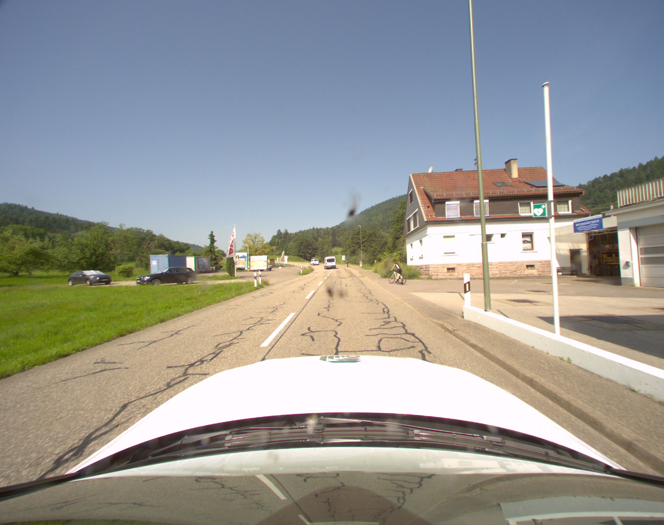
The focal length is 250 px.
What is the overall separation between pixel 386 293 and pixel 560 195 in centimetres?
2002

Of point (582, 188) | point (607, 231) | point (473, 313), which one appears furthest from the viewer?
point (582, 188)

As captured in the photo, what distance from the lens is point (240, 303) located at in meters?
9.89

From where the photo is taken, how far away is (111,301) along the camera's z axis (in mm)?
12063

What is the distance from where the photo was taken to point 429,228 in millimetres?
21399

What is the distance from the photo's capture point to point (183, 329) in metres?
6.29

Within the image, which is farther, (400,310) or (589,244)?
(589,244)

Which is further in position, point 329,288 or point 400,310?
point 329,288

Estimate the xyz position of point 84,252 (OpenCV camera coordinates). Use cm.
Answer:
(-4155, -133, 4093)

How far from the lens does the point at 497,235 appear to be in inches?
828

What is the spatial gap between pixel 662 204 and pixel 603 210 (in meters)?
2.25

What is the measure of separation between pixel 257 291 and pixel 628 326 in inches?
551

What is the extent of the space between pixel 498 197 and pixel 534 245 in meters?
5.00

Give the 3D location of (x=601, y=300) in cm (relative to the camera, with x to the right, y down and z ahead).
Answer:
(969, 140, 908)

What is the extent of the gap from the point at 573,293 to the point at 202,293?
18447 millimetres

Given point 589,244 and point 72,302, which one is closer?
point 72,302

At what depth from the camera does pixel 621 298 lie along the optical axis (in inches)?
360

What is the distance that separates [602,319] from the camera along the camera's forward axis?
19.7 feet

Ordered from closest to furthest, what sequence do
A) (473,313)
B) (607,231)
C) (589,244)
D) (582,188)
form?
(473,313)
(607,231)
(582,188)
(589,244)

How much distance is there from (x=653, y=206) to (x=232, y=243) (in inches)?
1213

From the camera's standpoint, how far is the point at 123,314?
915cm

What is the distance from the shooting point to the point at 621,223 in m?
13.2

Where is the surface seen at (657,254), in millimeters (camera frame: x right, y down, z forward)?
(15530, -333, 12019)
